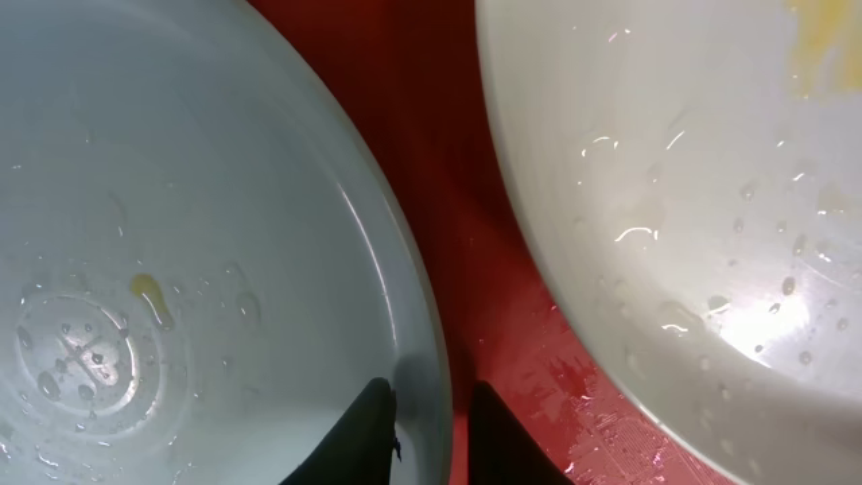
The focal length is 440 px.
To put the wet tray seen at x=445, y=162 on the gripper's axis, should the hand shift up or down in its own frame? up
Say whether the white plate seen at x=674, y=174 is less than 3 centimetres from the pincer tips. No
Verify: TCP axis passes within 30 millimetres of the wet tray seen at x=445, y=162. No
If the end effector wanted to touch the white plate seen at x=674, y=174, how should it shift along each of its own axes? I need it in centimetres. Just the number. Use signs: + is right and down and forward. 4.6, -4.9, 0.7
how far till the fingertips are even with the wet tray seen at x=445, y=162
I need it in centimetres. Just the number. 1.8
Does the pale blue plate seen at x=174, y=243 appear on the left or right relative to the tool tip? left
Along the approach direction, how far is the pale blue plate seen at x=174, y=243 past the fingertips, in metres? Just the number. 0.020
